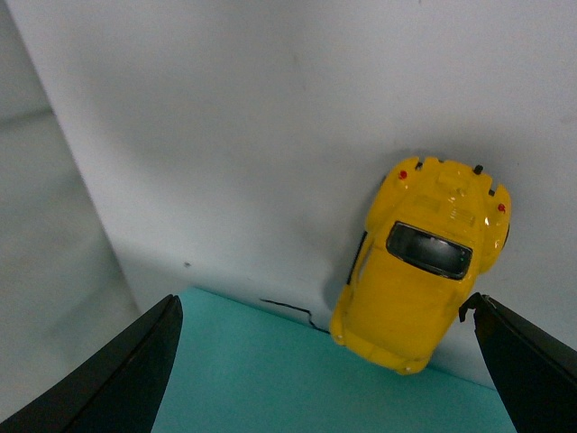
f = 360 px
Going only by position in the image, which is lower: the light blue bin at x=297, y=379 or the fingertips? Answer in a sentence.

In the image, the light blue bin at x=297, y=379 appears lower than the fingertips.

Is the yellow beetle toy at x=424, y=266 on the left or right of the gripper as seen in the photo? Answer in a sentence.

Relative to the gripper, the yellow beetle toy at x=424, y=266 is on the right.

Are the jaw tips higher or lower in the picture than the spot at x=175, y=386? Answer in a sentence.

The jaw tips are higher in the picture.

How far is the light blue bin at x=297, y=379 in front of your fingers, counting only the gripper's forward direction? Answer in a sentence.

Along where the gripper points, the separation between its tips and the light blue bin at x=297, y=379 is 0.035 metres.

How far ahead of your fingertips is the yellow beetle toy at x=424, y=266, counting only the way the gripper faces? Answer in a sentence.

For the fingertips to be even with the yellow beetle toy at x=424, y=266, the arm must advance 0.012 metres.

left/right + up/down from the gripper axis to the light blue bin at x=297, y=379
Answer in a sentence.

It's 0.004 metres to the left and 0.084 metres down in the gripper's frame.

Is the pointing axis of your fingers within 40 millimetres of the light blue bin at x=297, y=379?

No

